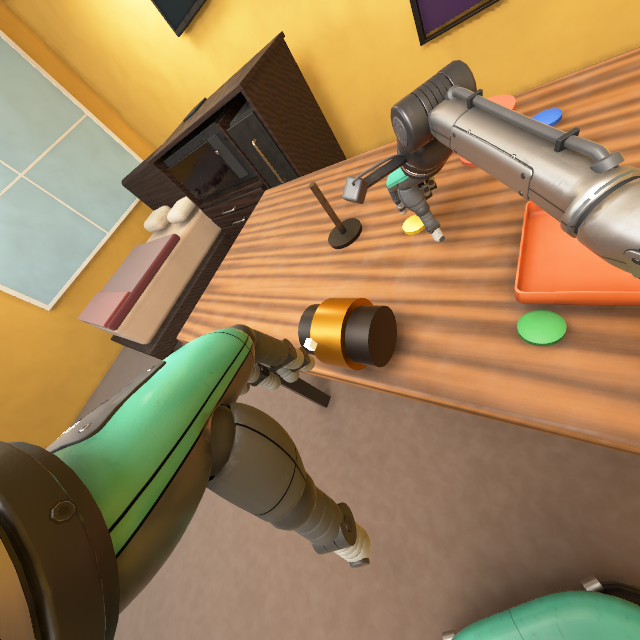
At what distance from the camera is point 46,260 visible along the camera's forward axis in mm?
2799

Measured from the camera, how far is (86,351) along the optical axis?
3.129 metres

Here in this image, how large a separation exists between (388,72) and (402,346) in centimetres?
238.1

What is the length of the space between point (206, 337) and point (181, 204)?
301.5cm

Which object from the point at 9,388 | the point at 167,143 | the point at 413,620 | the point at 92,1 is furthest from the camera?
the point at 9,388

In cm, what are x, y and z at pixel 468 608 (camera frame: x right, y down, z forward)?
(43.2, 83.9, 80.0)

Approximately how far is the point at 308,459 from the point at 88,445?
54.84 inches

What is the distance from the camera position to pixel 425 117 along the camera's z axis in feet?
0.861

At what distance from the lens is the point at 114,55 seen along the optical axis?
2.601 m

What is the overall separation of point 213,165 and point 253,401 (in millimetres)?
1749

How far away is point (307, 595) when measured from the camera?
1.033 m

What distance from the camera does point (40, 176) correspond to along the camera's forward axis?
273.3cm

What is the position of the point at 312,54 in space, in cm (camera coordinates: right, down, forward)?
(-5.5, -195.6, 202.5)

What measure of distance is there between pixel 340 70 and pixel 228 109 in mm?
940

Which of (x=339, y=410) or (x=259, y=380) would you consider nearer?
(x=259, y=380)

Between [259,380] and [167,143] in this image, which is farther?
[167,143]

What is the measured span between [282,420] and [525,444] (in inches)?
42.42

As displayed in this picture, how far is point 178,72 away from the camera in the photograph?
2520 millimetres

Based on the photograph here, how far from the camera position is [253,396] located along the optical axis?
1.725 meters

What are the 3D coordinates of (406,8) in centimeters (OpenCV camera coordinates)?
(51.9, -187.0, 165.1)

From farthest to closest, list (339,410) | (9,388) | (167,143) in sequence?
(9,388) > (167,143) > (339,410)

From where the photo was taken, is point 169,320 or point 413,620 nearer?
point 413,620

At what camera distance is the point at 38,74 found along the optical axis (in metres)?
2.683
